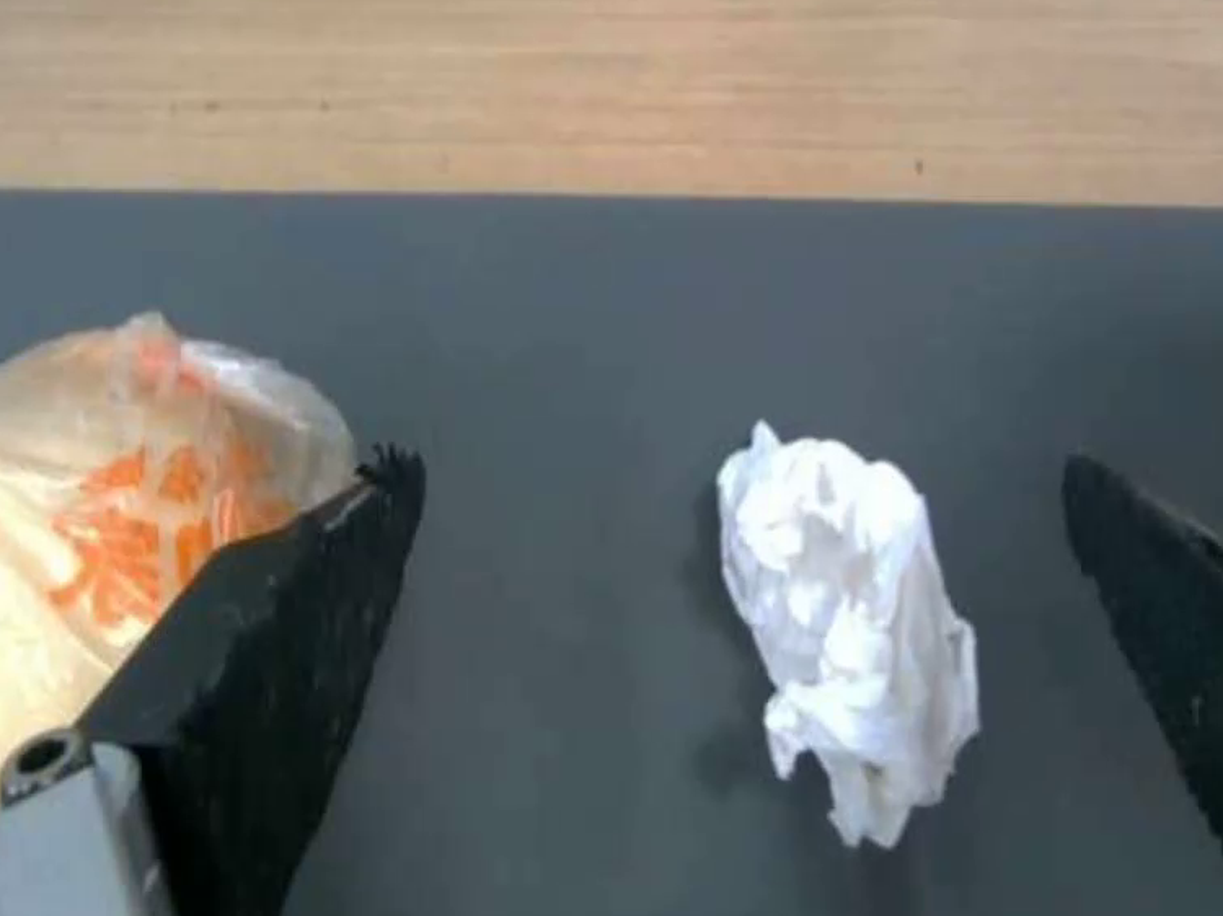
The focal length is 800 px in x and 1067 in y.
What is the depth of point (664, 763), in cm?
16.2
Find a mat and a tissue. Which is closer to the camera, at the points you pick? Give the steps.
Mat: pixel (592, 317), depth ≈ 22.5 cm
Tissue: pixel (850, 629), depth ≈ 13.8 cm
Depths: 13.8 < 22.5
Answer: tissue
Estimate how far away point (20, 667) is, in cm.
11.5
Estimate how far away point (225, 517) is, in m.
0.137
